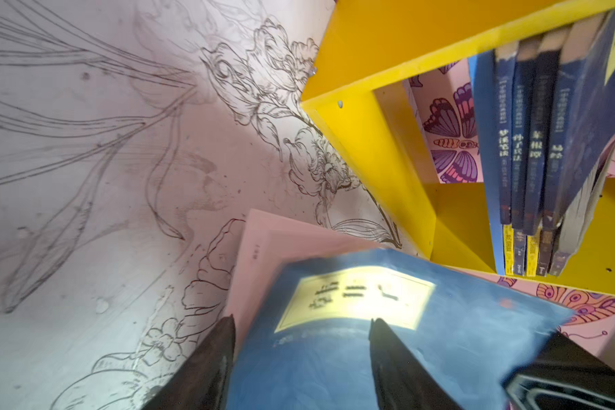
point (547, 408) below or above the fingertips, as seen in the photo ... below
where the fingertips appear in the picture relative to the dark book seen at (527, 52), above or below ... below
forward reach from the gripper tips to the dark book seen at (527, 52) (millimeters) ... 80
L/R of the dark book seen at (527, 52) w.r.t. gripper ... right
